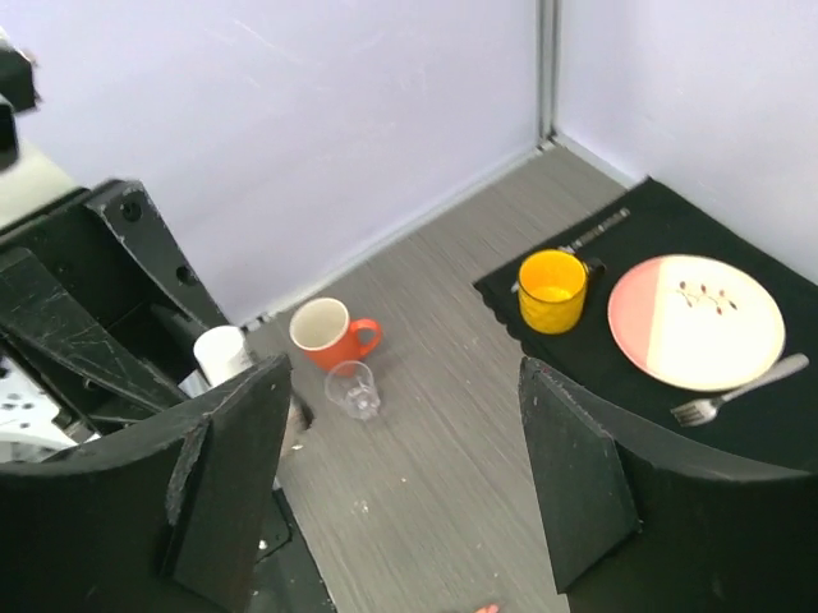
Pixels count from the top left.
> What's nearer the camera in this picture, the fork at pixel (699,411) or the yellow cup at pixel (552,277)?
The fork
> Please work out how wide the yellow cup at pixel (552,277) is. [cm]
8.4 centimeters
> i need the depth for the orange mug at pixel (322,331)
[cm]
69.9 centimeters
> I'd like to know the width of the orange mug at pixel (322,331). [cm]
7.5 centimeters
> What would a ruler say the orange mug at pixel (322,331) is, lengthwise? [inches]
4.2 inches
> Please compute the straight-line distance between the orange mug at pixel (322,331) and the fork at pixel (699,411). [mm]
490 millimeters
